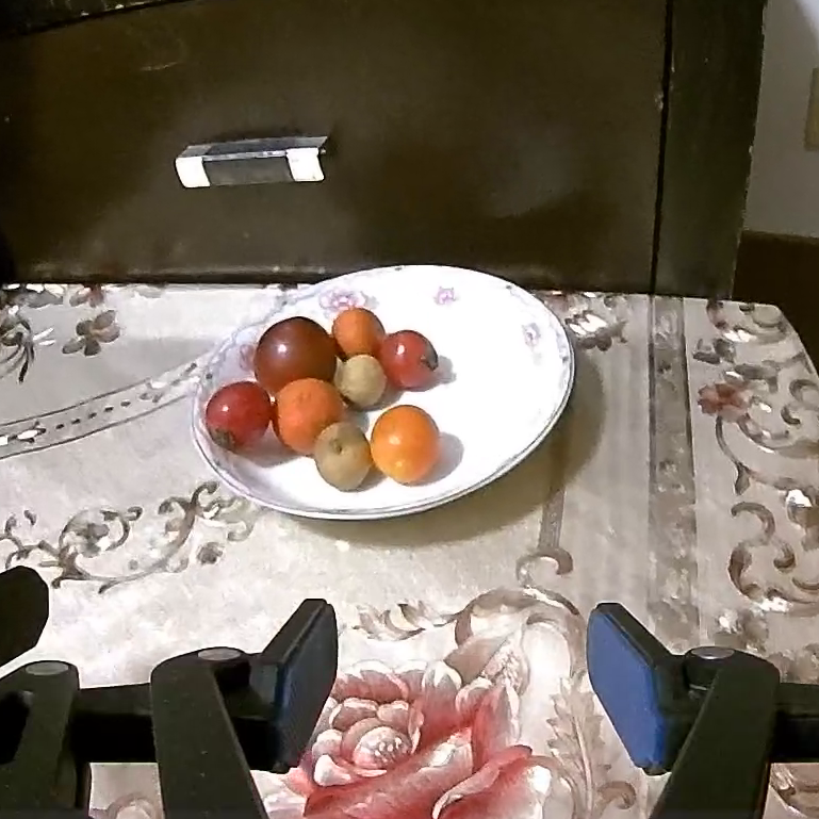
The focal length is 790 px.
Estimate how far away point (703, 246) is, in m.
0.41
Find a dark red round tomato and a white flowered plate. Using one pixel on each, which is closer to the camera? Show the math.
Dark red round tomato: pixel (236, 414), depth ~ 33.7 cm
White flowered plate: pixel (503, 386), depth ~ 38.0 cm
Compare the depths: 33.7 < 38.0
Answer: dark red round tomato
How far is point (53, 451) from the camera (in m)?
0.39
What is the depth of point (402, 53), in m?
0.37
